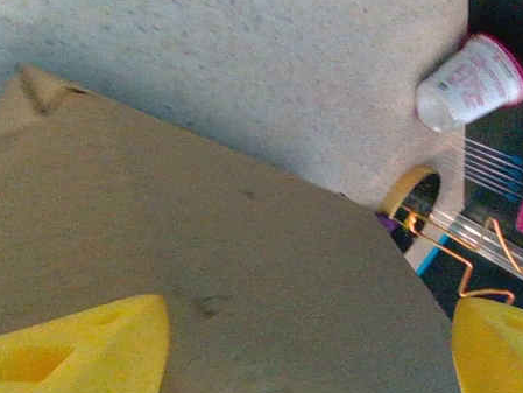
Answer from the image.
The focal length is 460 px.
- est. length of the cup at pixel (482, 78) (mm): 119
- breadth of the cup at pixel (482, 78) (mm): 74
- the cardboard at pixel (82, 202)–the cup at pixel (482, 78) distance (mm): 450
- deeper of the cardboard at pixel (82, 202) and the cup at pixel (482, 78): cup
